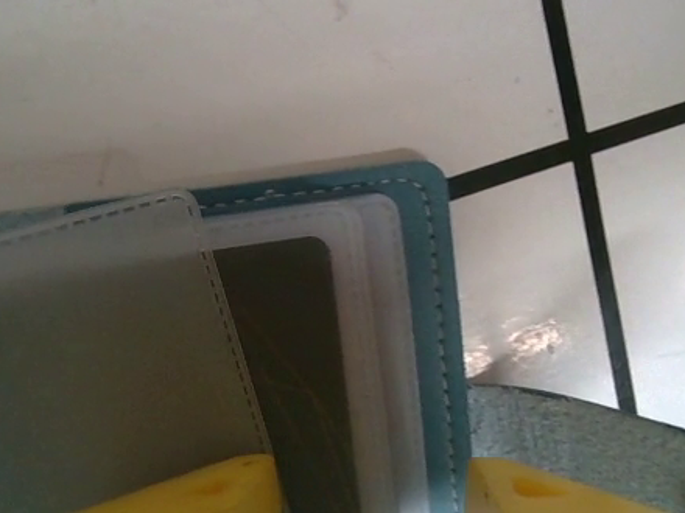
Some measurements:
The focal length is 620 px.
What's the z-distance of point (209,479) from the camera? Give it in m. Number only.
0.081
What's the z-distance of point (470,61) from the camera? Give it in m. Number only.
0.100
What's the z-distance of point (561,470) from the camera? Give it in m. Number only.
0.100
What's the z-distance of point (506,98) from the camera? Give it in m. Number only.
0.103
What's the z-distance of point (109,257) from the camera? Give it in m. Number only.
0.086
